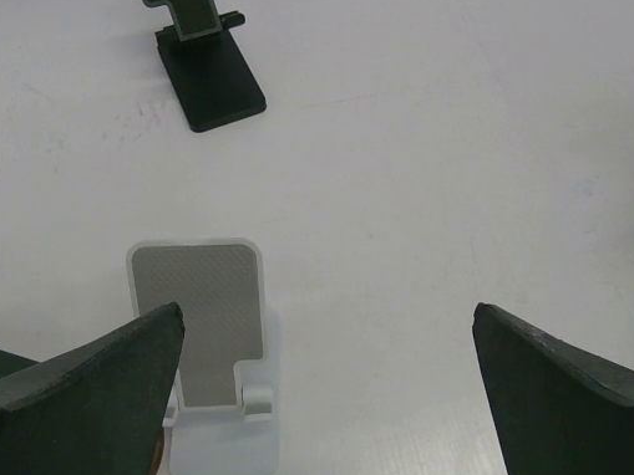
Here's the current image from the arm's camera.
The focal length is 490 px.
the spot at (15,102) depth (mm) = 448
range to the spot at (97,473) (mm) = 96
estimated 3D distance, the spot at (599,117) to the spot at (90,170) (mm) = 442
